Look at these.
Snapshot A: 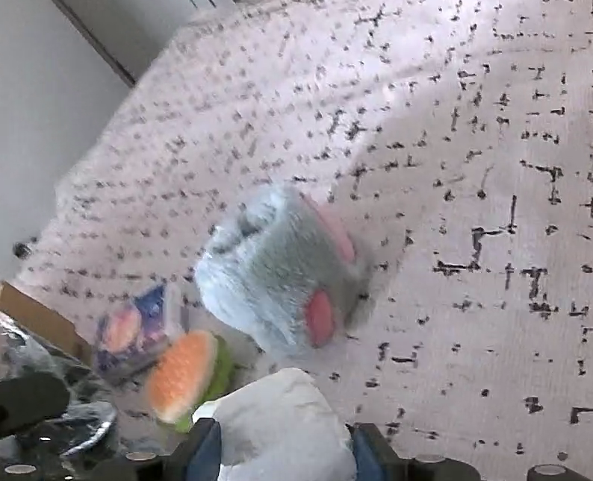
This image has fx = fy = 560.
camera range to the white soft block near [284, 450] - 13cm.
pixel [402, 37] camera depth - 45cm.
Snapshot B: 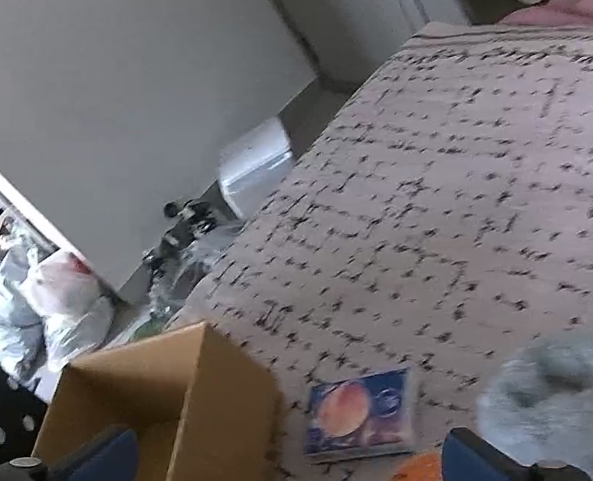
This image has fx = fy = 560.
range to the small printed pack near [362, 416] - 32cm.
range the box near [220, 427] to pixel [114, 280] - 121cm.
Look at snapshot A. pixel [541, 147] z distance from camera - 28cm.
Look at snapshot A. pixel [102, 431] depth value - 18cm.
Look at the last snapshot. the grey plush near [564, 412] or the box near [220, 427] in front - The grey plush.
